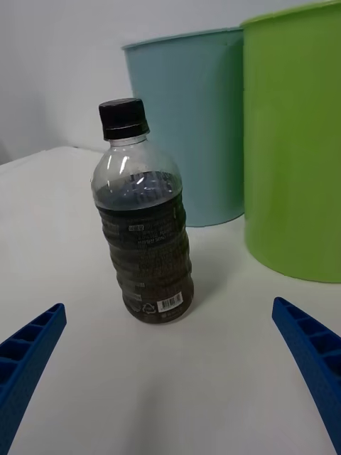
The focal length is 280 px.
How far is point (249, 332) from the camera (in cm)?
23.5
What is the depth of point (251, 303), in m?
0.261
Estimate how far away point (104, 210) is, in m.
0.197
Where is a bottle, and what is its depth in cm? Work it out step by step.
Position in the image: (143, 217)
Edges: (100, 216), (183, 206)
Size in the image = sqrt((183 - 100)^2 + (216 - 206)^2) = 84 px
True size ≈ 6.2 cm
Depth = focal length * true size / size in the image = 280 * 6.2 / 84 = 20.7 cm
